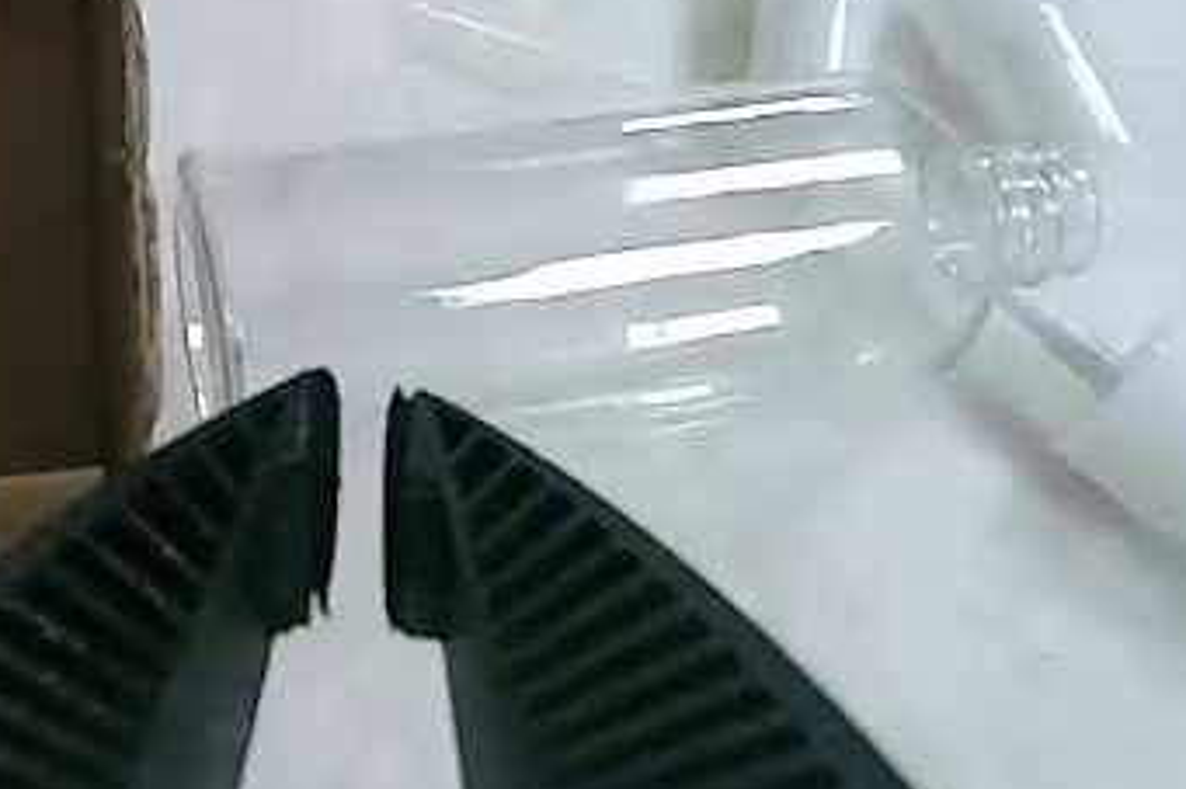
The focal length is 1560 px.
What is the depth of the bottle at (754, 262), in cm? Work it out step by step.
Real span ≈ 13.2 cm
Opposite edges: (187, 327), (1099, 224)
Span in pixels = sqrt((1099 - 187)^2 + (327 - 224)^2) = 918 px
Depth = focal length * real span / span in pixels = 1560 * 13.2 / 918 = 22.4 cm
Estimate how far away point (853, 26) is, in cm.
23.5
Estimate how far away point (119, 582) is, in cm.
10.5
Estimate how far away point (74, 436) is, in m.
0.192
